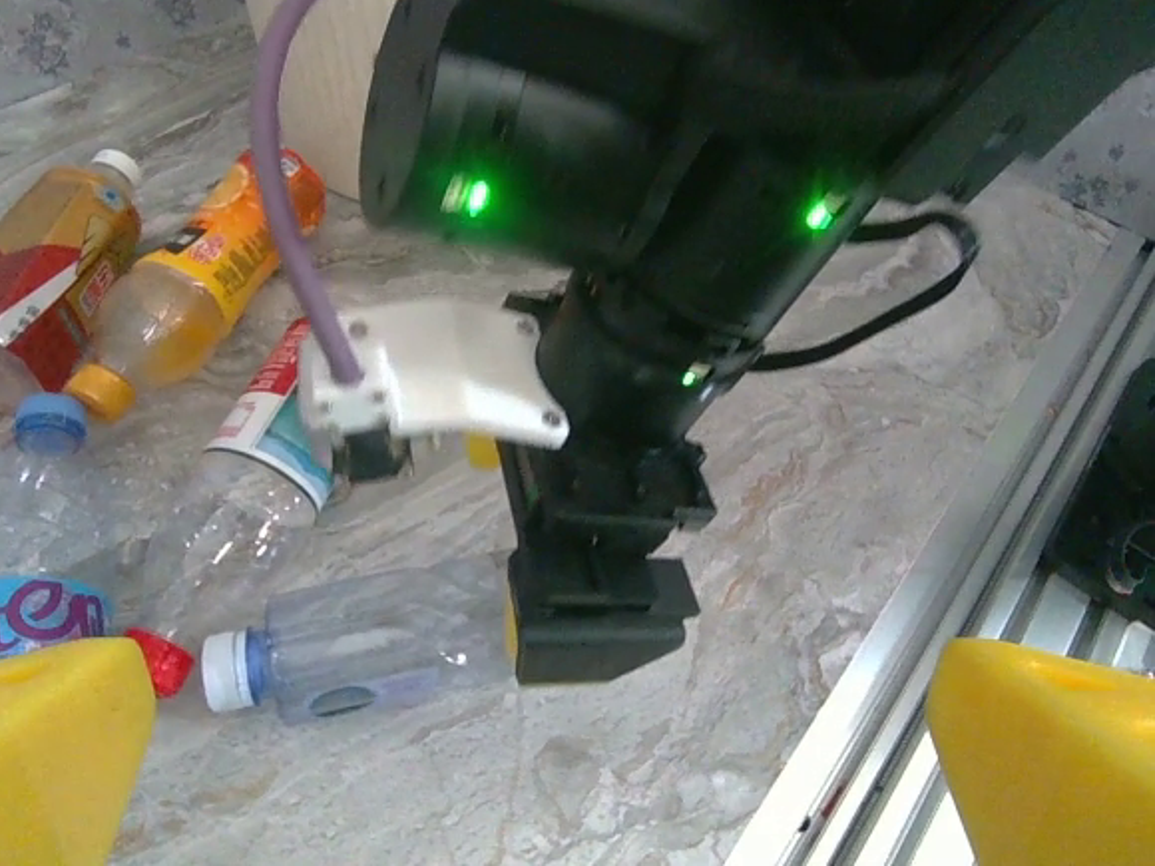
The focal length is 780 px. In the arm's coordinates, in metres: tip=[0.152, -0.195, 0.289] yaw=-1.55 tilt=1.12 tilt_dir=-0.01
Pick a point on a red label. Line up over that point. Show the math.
Red label: at (30, 269)
Going straight down, the gripper lands: below the picture
Offset right in the picture ≈ -0.259 m
Offset up in the picture ≈ 0.276 m
Picture right, in the arm's axes = (cos(yaw), sin(yaw)) = (cos(-1.55), sin(-1.55)) = (0.021, -1.000)
Picture up, in the arm's axes = (-sin(yaw), cos(yaw)) = (1.000, 0.021)
Move = offset right × picture right + offset up × picture up = -0.259 × (0.021, -1.000) + 0.276 × (1.000, 0.021) = (0.271, 0.265) m
New position = tip + move = (0.152, -0.195) + (0.271, 0.265) = (0.423, 0.070) m
Length of the move = √(0.271² + 0.265²) = 0.379 m
Lined up before moving (within 0.02 m)? 0.379 ≥ 0.02, so no
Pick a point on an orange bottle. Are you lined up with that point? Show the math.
Orange bottle: at (200, 289)
Going straight down, the gripper lands: below the picture
Offset right in the picture ≈ -0.172 m
Offset up in the picture ≈ 0.280 m
Picture right, in the arm's axes = (cos(yaw), sin(yaw)) = (cos(-1.55), sin(-1.55)) = (0.021, -1.000)
Picture up, in the arm's axes = (-sin(yaw), cos(yaw)) = (1.000, 0.021)
Move = offset right × picture right + offset up × picture up = -0.172 × (0.021, -1.000) + 0.280 × (1.000, 0.021) = (0.276, 0.178) m
New position = tip + move = (0.152, -0.195) + (0.276, 0.178) = (0.428, -0.017) m
Length of the move = √(0.276² + 0.178²) = 0.328 m
Lined up (within 0.02 m)? 0.328 ≥ 0.02, so no
